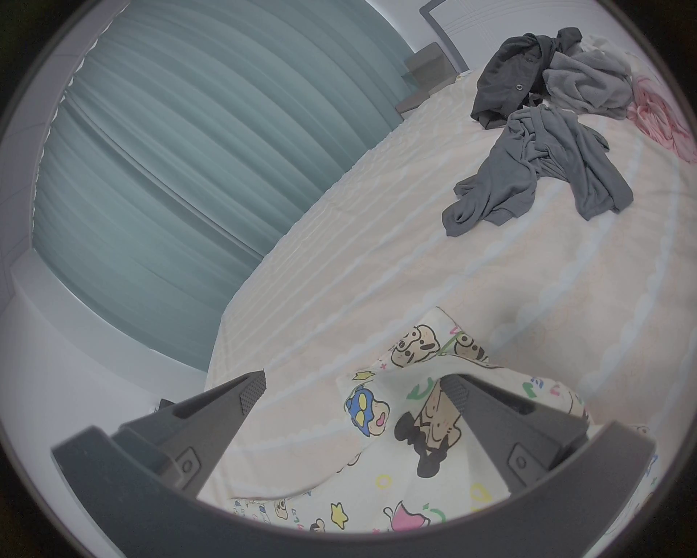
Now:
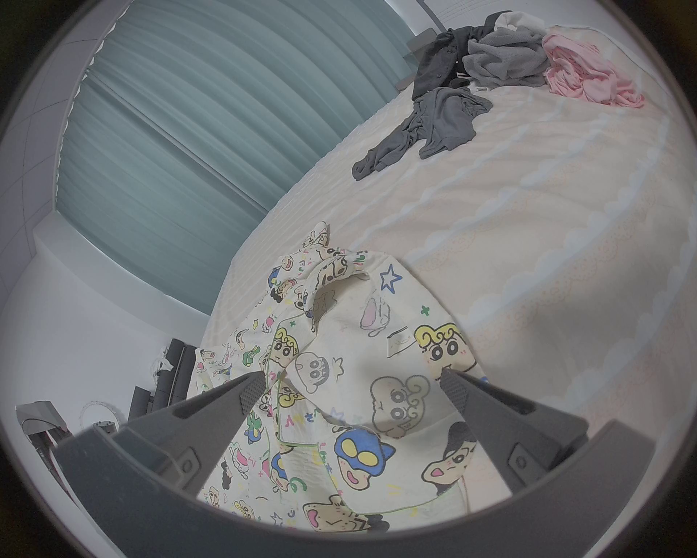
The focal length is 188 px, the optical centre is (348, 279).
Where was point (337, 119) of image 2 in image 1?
[337, 147]
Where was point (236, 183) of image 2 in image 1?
[224, 225]
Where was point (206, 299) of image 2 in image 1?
[199, 354]
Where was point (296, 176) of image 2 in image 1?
[297, 216]
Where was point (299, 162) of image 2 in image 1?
[300, 201]
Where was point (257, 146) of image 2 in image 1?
[247, 181]
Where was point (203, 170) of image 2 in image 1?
[186, 211]
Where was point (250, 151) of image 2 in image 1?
[239, 187]
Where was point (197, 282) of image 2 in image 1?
[187, 337]
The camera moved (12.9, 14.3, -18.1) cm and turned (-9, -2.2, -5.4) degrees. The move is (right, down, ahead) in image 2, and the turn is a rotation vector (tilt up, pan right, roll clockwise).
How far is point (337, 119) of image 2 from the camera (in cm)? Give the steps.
Same point in image 1: (337, 147)
Lens distortion: too large to triangulate
Estimated depth ≈ 103.4 cm
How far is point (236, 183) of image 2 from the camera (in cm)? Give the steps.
Same point in image 1: (224, 225)
Lens distortion: too large to triangulate
Estimated depth ≈ 118.8 cm
